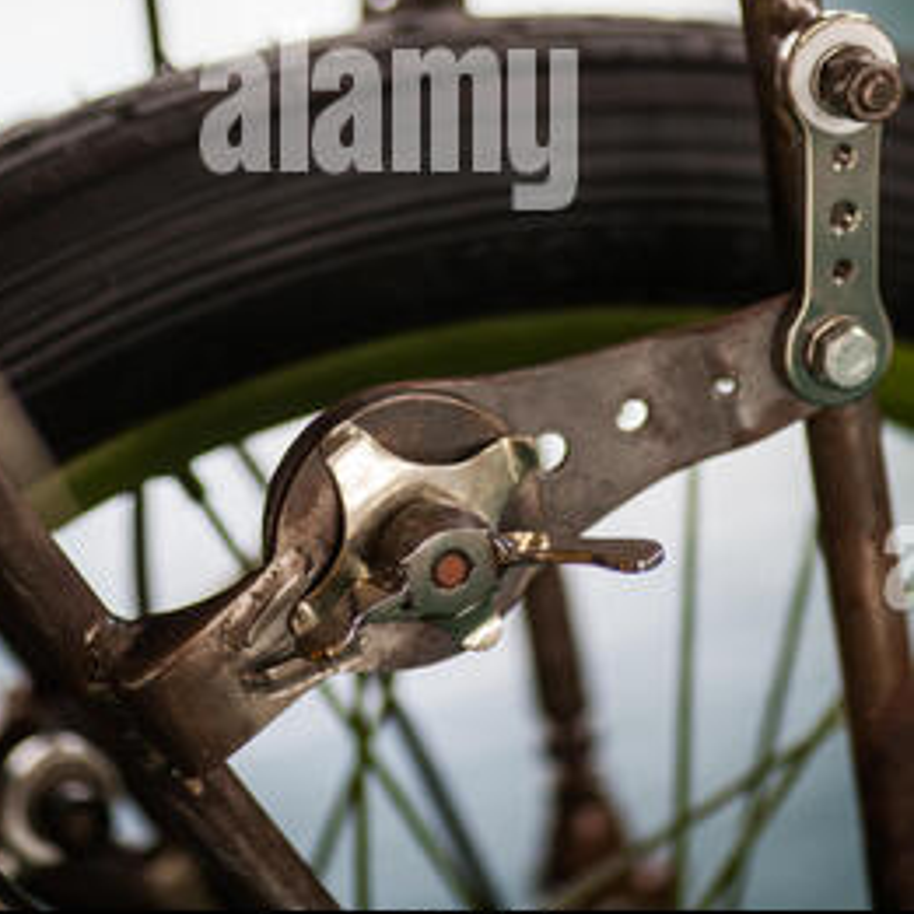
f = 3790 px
Prompt: closer one? the bicycle spoke located at (684, 677) / the metal bracket with holes located at (842, 204)
Response: The metal bracket with holes

Prompt: Pixel (824, 166) is how far from the camera?
Response: Approx. 85.4 cm

Prompt: What distance separates pixel (435, 407) from the camera?
Response: Approx. 81.9 cm

Prompt: Pixel (243, 92) closer than 120 cm to the lens? Reply YES or NO.
Response: YES

Prompt: Determine whether pixel (828, 281) is positioned at a distance of less than 60 cm from the camera. Reply YES or NO.
Response: NO

